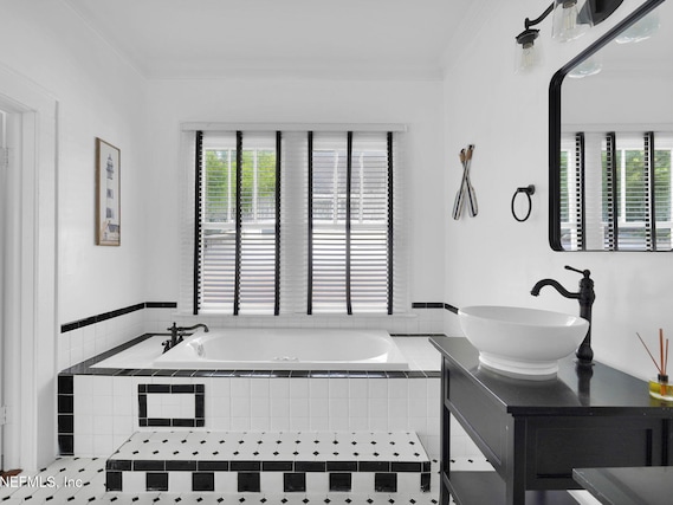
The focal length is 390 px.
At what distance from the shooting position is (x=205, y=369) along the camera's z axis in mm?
2237

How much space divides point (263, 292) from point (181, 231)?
0.84 meters

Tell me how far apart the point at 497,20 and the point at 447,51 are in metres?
0.63

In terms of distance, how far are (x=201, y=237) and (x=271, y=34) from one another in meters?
1.60

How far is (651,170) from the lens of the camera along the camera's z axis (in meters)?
1.18

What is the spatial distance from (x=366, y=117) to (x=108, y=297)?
235 centimetres

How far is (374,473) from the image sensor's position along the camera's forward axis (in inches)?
74.3

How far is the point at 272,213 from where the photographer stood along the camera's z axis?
3202 millimetres

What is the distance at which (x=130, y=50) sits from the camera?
112 inches

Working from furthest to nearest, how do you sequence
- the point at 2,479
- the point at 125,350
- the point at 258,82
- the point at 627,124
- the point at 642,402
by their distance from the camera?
the point at 258,82 → the point at 125,350 → the point at 2,479 → the point at 627,124 → the point at 642,402

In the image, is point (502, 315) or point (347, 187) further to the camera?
point (347, 187)

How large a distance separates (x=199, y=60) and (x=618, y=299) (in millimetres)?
3085

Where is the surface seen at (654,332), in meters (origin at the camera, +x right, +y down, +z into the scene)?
(0.96, 0.24, 1.20)

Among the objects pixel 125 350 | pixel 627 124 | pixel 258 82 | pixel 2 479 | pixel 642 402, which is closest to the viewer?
pixel 642 402

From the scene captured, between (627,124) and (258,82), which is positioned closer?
(627,124)

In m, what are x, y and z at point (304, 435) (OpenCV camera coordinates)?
(-0.17, 0.98, 2.10)

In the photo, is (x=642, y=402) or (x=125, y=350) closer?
(x=642, y=402)

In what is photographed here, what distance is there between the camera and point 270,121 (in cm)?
319

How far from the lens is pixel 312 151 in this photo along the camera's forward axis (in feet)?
10.5

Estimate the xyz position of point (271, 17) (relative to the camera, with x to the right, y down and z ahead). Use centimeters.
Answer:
(-41, -148, 248)

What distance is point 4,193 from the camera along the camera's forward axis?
2.00m

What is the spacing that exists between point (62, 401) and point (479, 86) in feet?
10.1

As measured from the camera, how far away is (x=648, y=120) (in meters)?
1.19
